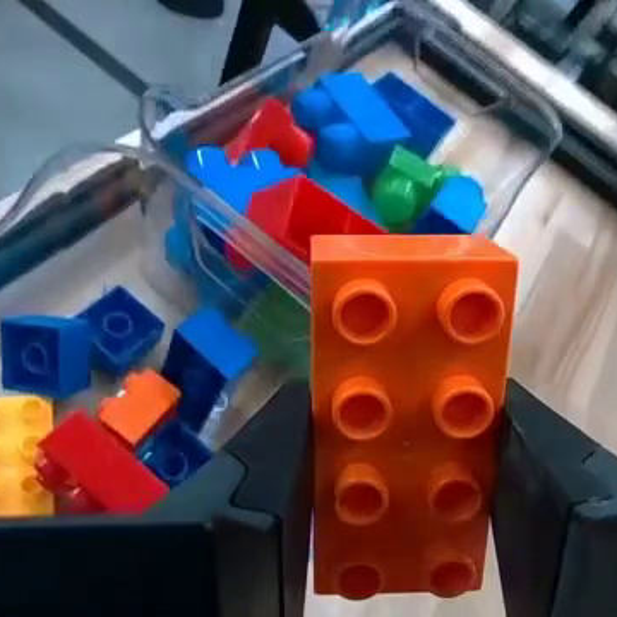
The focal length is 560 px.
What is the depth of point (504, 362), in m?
0.087
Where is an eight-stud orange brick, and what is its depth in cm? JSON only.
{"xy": [407, 412], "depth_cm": 8.8}
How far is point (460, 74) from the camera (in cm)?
56.1
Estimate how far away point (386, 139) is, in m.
0.355
